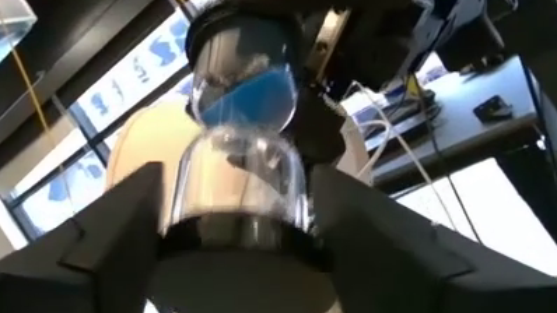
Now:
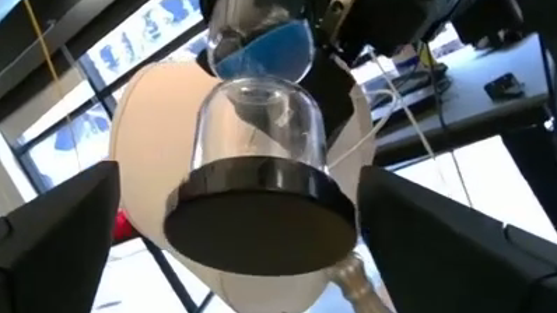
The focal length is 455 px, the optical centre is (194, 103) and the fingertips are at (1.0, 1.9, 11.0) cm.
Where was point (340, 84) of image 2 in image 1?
[330, 123]
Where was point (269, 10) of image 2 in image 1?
[250, 59]
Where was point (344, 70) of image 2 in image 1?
[333, 109]
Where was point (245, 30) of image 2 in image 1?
[228, 78]
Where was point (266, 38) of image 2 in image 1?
[248, 86]
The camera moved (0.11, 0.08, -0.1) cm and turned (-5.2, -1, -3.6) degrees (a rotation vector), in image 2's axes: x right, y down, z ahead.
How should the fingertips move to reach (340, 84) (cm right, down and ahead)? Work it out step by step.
In image 1: (330, 123)
Lens distortion: small
Corrected for the turn = (330, 123) rotated by (5.2, 1, 3.6) degrees = (338, 90)
Disparity in y = 90 - 84 = 6 px, too small to triangulate
Depth ≈ 22.0 cm
Right of the camera = (x - centre x) × depth / focal length = (340 - 194) × 22.0 / 455 = 7.1 cm
Down from the camera = (y - centre y) × depth / focal length = (84 - 103) × 22.0 / 455 = -0.9 cm
Offset = (right, down, depth) - fingertips = (7.1, -0.9, 22.0) - (1.0, 1.9, 11.0) = (6.1, -2.8, 11.0) cm
Would the fingertips close on that exact spot? no
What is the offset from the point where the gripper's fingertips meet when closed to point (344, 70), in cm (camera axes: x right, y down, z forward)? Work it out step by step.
In image 1: (333, 109)
Lens distortion: small
Corrected for the turn = (333, 109) rotated by (5.2, 1, 3.6) degrees = (343, 77)
Disparity in y = 77 - 70 = 7 px, too small to triangulate
Depth ≈ 21.7 cm
Right of the camera = (x - centre x) × depth / focal length = (344 - 194) × 21.7 / 455 = 7.2 cm
Down from the camera = (y - centre y) × depth / focal length = (70 - 103) × 21.7 / 455 = -1.6 cm
Offset = (right, down, depth) - fingertips = (7.2, -1.6, 21.7) - (1.0, 1.9, 11.0) = (6.2, -3.5, 10.7) cm
Would the fingertips close on that exact spot? no
